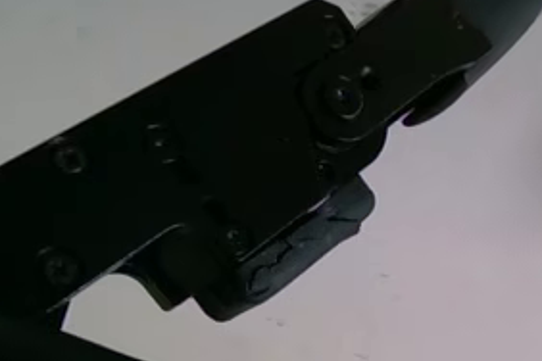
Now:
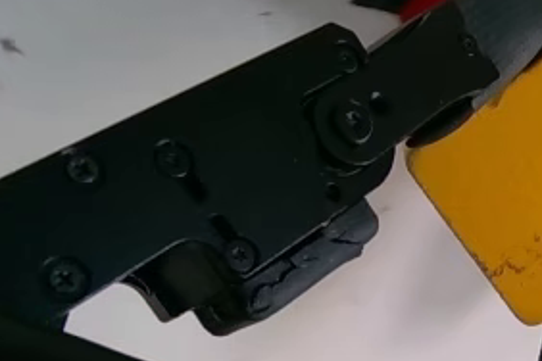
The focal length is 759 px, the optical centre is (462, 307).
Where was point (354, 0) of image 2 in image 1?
out of view
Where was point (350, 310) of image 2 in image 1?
out of view
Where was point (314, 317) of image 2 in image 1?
out of view
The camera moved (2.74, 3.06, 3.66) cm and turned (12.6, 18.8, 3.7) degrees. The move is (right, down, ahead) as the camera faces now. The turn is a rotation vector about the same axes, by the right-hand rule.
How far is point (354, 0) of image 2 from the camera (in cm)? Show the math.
Match in image 1: out of view, so can't triangulate
Depth by eye ≈ 24.9 cm
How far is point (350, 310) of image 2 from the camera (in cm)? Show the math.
Match in image 1: out of view, so can't triangulate
Depth by eye ≈ 35.3 cm
